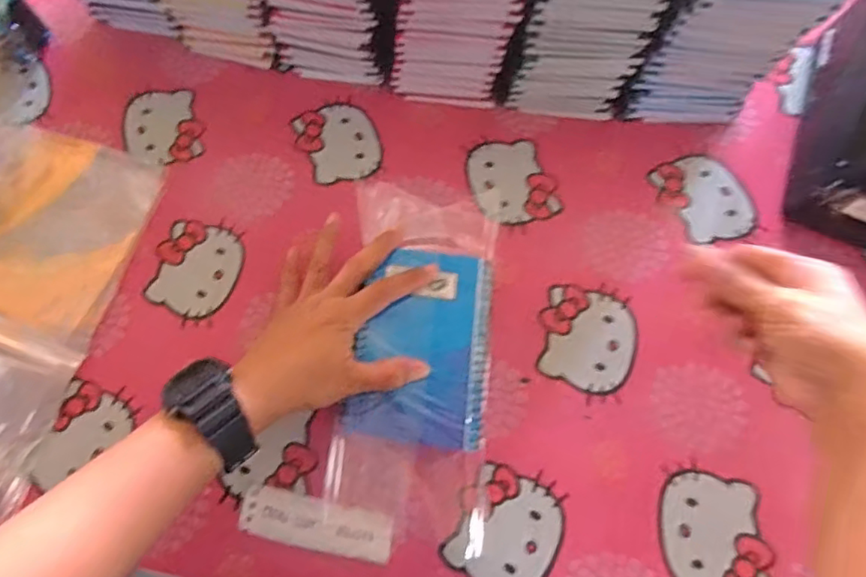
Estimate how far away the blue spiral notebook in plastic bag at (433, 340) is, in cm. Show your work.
Endpoints: (413, 246), (413, 446)
Real size ~ 13.9 cm
Size in the image = 446 - 246 = 200 px
Focal length ~ 560 px
Depth = focal length * real size / size in the image = 560 * 13.9 / 200 = 38.9 cm
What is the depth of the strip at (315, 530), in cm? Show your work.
Endpoints: (240, 507), (392, 543)
Real size ~ 11.1 cm
Size in the image = sqrt((392 - 240)**2 + (543 - 507)**2) = 156 px
Depth = focal length * real size / size in the image = 560 * 11.1 / 156 = 39.8 cm
